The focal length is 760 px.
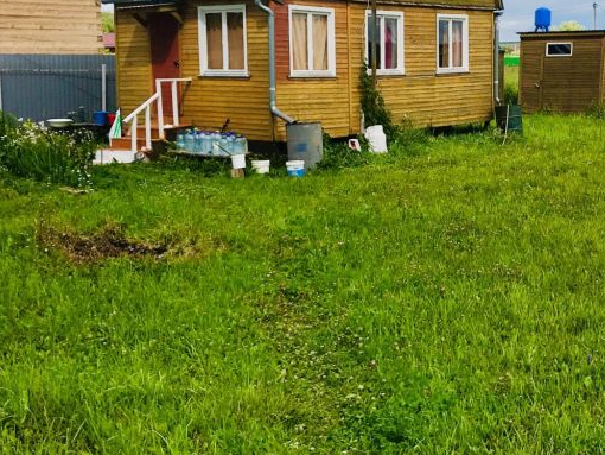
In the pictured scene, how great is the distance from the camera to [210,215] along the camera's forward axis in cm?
1059

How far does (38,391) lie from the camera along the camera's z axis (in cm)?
526

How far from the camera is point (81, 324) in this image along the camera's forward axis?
21.5ft

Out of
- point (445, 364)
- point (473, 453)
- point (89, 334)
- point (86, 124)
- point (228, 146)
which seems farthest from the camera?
point (86, 124)

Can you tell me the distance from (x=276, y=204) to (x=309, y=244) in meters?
2.52

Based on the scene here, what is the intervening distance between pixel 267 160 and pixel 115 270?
7280 mm

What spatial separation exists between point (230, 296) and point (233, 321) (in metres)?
0.65

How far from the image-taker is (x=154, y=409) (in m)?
4.97

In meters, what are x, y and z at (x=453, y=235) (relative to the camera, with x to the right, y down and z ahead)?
(1.77, 0.10, 8.84)

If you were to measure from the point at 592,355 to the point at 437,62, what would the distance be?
50.5 ft

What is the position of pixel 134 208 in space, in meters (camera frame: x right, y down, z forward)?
(-2.29, -0.29, 11.10)

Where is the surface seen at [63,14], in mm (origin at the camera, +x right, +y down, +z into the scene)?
(-6923, -6267, 23274)

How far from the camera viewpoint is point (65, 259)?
329 inches

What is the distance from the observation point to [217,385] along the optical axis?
5269mm

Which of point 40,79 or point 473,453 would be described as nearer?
point 473,453

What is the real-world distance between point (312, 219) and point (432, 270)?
291 cm

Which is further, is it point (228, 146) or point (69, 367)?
point (228, 146)

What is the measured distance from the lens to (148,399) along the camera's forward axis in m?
5.13

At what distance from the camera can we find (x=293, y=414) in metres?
4.94

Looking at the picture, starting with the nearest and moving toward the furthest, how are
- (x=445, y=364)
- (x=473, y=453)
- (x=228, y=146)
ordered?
(x=473, y=453) < (x=445, y=364) < (x=228, y=146)

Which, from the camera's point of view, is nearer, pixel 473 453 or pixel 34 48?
pixel 473 453

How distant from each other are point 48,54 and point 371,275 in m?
18.2

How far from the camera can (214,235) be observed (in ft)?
30.8
